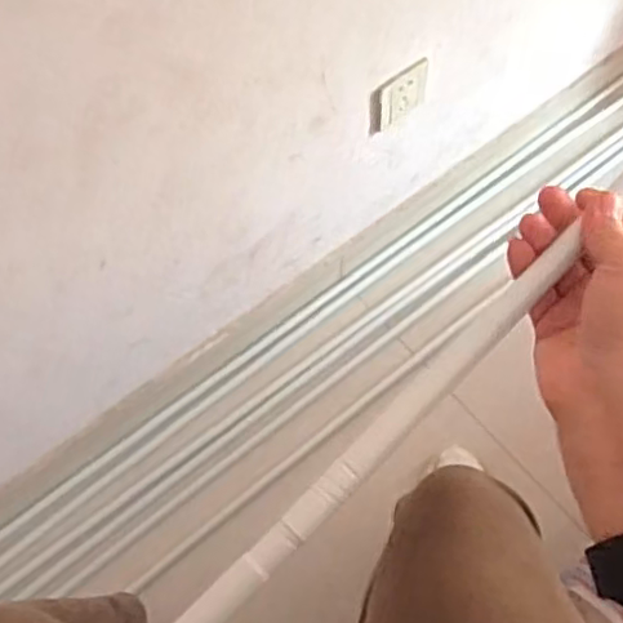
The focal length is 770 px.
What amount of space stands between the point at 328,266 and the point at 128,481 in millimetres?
440

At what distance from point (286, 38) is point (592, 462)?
601 mm

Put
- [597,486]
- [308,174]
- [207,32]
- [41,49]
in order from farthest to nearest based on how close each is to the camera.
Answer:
[308,174], [207,32], [41,49], [597,486]

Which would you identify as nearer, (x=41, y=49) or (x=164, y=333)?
(x=41, y=49)

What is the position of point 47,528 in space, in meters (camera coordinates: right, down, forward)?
(-0.366, 0.300, 1.107)

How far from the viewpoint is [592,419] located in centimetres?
31.7

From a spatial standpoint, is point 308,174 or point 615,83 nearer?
point 308,174

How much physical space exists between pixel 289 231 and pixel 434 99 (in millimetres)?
280

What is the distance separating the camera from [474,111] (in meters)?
1.193

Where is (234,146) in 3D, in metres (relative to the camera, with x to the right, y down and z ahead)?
(-0.085, -0.184, 0.850)

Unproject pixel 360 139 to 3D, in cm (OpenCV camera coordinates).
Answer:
(6.6, -23.1, 101.9)

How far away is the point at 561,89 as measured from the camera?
1.377 metres

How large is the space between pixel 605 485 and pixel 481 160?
1.134 meters

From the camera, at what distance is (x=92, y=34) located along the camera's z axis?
0.626m

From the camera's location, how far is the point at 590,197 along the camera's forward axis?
374 mm

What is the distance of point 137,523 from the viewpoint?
1.140 meters

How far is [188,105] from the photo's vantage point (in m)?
0.758

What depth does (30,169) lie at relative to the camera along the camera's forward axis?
692 mm

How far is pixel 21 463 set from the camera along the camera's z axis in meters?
1.022

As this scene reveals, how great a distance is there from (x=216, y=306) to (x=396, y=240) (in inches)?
15.10

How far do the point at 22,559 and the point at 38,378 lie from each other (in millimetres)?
322

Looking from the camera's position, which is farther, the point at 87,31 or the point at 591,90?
the point at 591,90

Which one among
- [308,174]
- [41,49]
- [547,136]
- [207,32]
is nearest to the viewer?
[41,49]
